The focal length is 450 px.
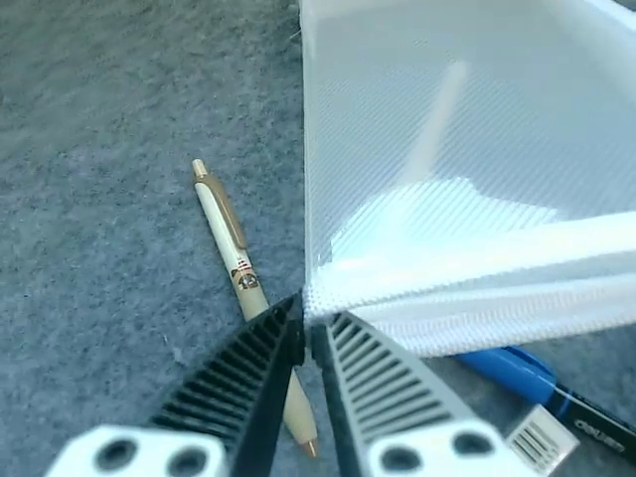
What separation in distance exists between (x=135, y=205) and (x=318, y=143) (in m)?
0.096

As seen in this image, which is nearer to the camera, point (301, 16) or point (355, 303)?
point (355, 303)

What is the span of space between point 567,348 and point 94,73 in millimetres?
284

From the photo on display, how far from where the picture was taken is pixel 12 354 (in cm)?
20.2

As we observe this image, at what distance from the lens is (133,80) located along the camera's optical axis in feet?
0.851

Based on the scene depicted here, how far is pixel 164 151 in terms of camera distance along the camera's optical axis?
23.4cm

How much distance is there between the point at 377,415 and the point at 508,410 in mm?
102

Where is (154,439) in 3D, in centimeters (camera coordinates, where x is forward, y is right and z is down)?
(7.4, -2.7, 3.3)

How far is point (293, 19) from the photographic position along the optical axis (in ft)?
0.851

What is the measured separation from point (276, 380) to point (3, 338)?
172 millimetres

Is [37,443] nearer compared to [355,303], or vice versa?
[355,303]

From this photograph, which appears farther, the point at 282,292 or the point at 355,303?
the point at 282,292

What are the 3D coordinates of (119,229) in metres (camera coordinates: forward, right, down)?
(0.219, -0.097, -0.006)

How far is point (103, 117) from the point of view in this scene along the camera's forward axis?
0.251m

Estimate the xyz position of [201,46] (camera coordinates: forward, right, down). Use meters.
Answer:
(0.262, -0.068, -0.113)

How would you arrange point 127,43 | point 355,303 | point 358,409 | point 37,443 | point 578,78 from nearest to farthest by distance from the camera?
point 358,409 < point 355,303 < point 37,443 < point 578,78 < point 127,43

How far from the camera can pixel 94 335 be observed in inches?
7.83

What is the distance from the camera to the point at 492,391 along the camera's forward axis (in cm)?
16.5

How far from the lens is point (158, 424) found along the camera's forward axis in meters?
0.080

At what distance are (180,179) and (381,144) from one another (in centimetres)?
10.1

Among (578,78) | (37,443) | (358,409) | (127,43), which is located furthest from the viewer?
(127,43)

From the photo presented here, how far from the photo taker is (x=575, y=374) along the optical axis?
162mm

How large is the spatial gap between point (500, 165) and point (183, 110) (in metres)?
0.164
